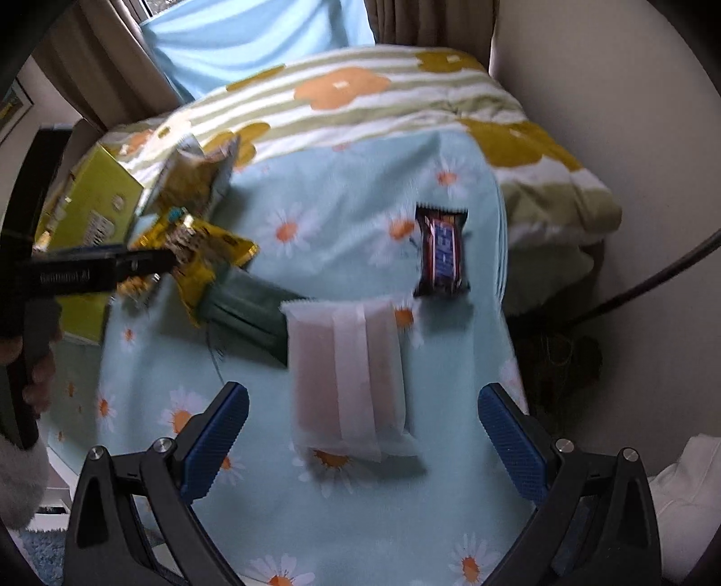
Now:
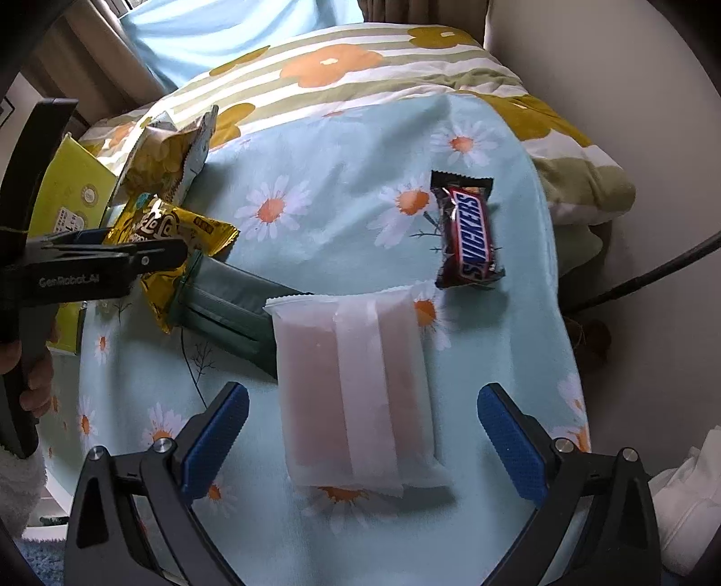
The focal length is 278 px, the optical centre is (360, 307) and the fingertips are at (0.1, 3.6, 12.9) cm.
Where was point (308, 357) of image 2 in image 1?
[312, 347]
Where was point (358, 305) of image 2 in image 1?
[351, 309]
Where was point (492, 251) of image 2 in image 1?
[459, 271]
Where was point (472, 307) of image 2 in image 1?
[442, 314]
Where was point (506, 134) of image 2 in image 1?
[484, 169]
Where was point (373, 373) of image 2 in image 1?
[359, 361]
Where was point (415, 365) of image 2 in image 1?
[392, 356]
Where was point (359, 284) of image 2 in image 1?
[354, 294]
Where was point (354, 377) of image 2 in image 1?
[346, 363]
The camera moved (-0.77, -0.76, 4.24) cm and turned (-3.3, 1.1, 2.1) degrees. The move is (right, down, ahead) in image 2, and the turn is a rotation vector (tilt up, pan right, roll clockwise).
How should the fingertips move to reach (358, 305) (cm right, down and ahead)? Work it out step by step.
Match in image 1: (351, 309)
Lens distortion: small
Without the rotation = (351, 309) rotated by (3.3, -1.1, -2.1) degrees = (345, 293)
Shift in x = 345 − 358 = -13 px
Pixels from centre = 345 − 360 = -15 px
Depth = (focal length × move right − pixels from centre × move ahead) / shift = (278 × (-0.77) − (-15) × 4.24) / (-13) = (-214.06 − (-63.6)) / (-13) = -150.46 / (-13) = 11.6 cm
Right of the camera = (x − centre x) × depth / focal length = (358 − 360) × 11.6 / 278 = -0.1 cm
Down from the camera = (y − centre y) × depth / focal length = (305 − 307) × 11.6 / 278 = -0.1 cm
From the fingertips = (right, down, depth) − fingertips = (-0.1, -0.1, 11.6) − (0.1, 3.6, 12.9) = (-0.2, -3.7, -1.3) cm
Between the fingers? no
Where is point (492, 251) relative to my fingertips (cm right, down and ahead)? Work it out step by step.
Match in image 1: (459, 271)
Lens distortion: too large to triangulate
Depth by eye ≈ 13.2 cm
Right of the camera ≈ 6.9 cm
Down from the camera ≈ -2.9 cm
From the fingertips = (right, down, depth) − fingertips = (6.9, -2.9, 13.2) − (0.1, 3.6, 12.9) = (6.8, -6.5, 0.3) cm
Between the fingers? no
